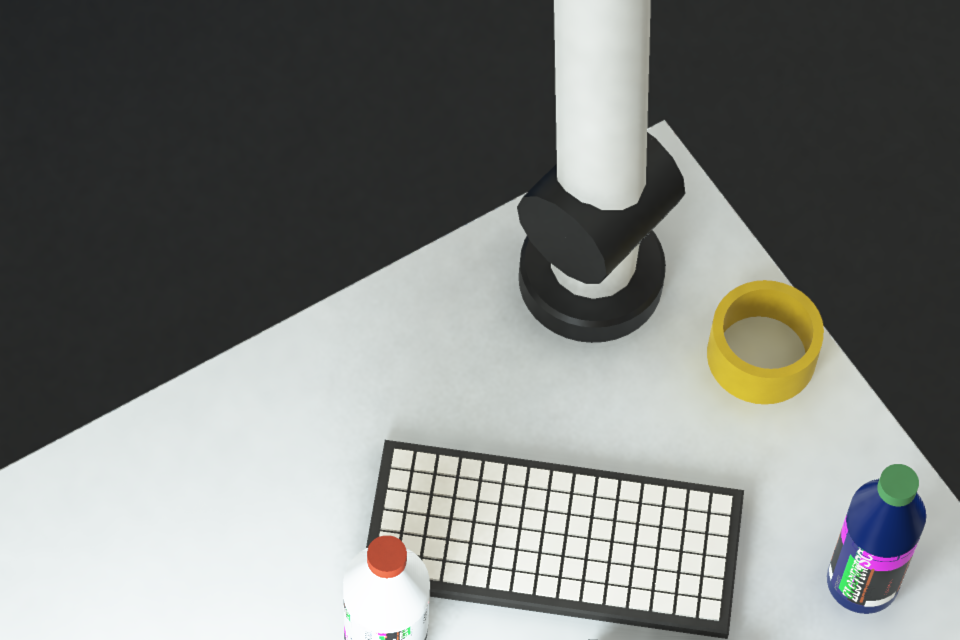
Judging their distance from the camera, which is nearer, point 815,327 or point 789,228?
point 815,327

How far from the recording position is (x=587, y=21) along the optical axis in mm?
2144

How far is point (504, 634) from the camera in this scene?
2360 millimetres

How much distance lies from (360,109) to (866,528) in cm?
126.5

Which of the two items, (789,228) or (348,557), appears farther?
(789,228)

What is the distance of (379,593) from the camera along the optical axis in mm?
2209

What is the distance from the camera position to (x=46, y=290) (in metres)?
3.250

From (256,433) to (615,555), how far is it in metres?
0.319

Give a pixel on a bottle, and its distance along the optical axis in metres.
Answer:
(877, 541), 2.264 metres

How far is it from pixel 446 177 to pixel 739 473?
0.981m

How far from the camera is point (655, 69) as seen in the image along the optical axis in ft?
11.216

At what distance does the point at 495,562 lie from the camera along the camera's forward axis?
2.372 meters

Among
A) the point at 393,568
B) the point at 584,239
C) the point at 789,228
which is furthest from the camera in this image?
the point at 789,228

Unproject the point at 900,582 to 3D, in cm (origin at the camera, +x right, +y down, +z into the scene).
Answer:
(33.8, 21.1, 235.0)

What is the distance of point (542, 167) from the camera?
334.9 cm

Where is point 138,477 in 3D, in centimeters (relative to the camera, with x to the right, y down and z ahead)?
(-28.3, 13.0, 241.7)

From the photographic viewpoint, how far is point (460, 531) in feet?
7.823

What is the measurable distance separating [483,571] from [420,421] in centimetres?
15.4
